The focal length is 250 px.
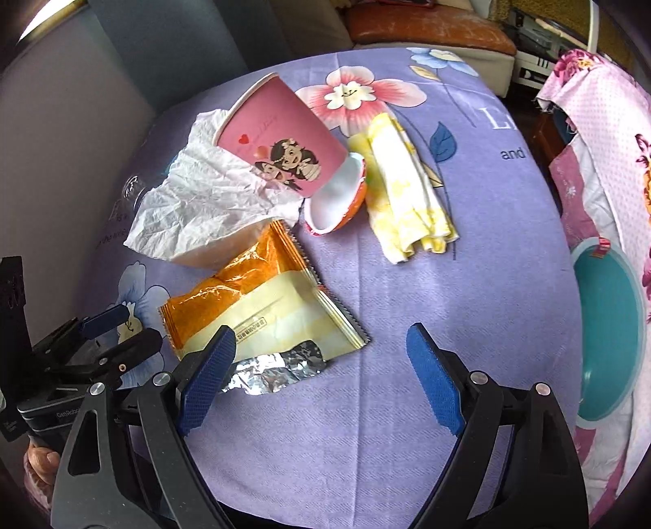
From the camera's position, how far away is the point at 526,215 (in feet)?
0.51

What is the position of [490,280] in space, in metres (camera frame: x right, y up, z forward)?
(0.120, -0.013, 0.148)

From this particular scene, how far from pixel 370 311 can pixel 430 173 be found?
12.6 centimetres

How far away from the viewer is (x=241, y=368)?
153mm

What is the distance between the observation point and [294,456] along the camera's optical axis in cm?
13.7

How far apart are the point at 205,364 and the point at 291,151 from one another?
13.8 centimetres

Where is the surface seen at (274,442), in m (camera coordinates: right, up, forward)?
(-0.034, -0.129, 0.144)

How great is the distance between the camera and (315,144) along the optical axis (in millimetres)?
160

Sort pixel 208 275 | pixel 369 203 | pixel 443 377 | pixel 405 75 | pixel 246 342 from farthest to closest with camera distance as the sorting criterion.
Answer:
1. pixel 405 75
2. pixel 208 275
3. pixel 369 203
4. pixel 246 342
5. pixel 443 377

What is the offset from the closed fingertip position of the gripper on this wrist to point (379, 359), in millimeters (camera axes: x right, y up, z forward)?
(37, -27, 22)

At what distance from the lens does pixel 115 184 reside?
335 millimetres

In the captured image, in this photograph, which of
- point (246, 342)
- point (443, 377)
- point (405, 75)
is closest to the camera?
point (443, 377)

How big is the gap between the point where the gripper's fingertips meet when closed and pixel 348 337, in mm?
32

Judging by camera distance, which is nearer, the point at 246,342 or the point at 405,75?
the point at 246,342

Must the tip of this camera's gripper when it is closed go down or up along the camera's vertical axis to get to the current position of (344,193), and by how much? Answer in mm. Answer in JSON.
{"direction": "up", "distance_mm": 86}

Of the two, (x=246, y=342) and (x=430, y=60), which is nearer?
(x=246, y=342)

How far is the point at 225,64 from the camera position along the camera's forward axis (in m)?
0.39

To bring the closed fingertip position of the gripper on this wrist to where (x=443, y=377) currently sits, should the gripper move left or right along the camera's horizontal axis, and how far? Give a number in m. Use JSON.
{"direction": "right", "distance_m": 0.041}

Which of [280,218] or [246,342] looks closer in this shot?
[246,342]

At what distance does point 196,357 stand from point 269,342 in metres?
0.07

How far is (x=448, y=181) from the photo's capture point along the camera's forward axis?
183mm

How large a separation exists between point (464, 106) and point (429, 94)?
4.5 cm

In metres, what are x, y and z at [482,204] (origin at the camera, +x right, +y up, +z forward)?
(0.131, 0.047, 0.169)

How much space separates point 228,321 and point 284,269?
0.167 feet

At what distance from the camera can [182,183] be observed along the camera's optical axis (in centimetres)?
17.8

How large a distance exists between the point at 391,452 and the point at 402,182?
18.9 centimetres

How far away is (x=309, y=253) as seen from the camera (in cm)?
19.1
